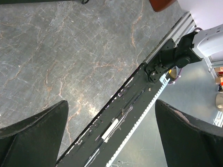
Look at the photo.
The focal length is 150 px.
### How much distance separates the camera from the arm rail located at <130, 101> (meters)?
Roughly 0.472 m.

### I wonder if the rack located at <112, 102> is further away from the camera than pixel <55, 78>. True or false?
True

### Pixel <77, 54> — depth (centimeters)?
Around 39.0 cm.

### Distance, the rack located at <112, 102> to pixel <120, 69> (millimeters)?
~103 mm

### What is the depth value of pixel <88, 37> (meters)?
Looks like 0.408 m.

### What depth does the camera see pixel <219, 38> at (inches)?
That's 14.1 in.

